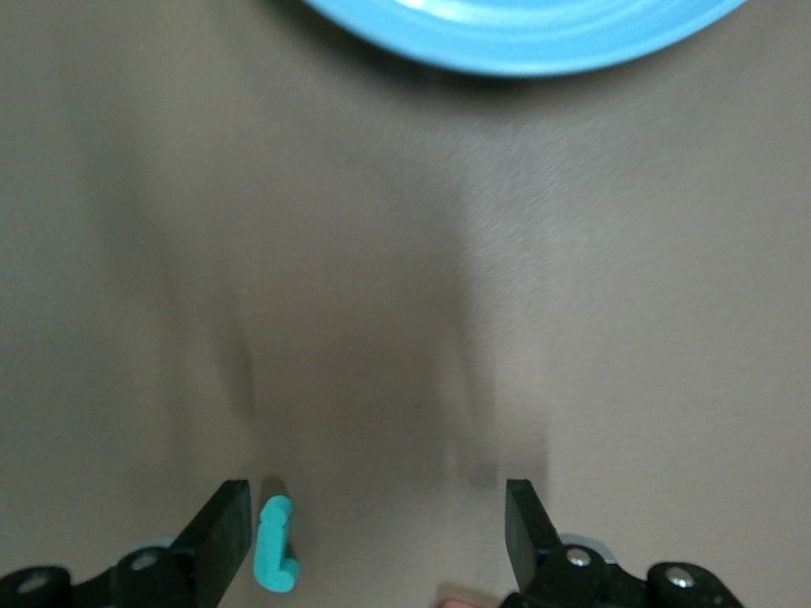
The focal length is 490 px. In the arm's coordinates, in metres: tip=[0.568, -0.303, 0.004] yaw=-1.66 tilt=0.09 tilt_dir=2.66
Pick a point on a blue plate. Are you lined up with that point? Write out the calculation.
Blue plate: at (477, 37)
Where the gripper would land: (381, 476)
Offset right in the picture ~ 0.033 m
Offset up in the picture ~ 0.141 m
Picture right, in the arm's axes = (cos(yaw), sin(yaw)) = (cos(-1.66), sin(-1.66)) = (-0.089, -0.996)
Picture up, in the arm's axes = (-sin(yaw), cos(yaw)) = (0.996, -0.089)
Move = offset right * picture right + offset up * picture up = 0.033 * (-0.089, -0.996) + 0.141 * (0.996, -0.089) = (0.137, -0.045) m
Goal = tip + move = (0.568, -0.303) + (0.137, -0.045) = (0.705, -0.348) m
Distance to move = sqrt(0.137**2 + (-0.045)**2) = 0.144 m
Lined up (within 0.02 m)? 0.144 >= 0.02, so no
